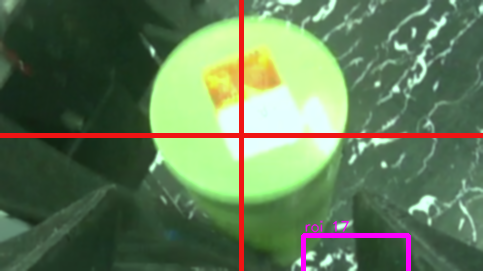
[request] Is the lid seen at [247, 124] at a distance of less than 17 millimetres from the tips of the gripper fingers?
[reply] no
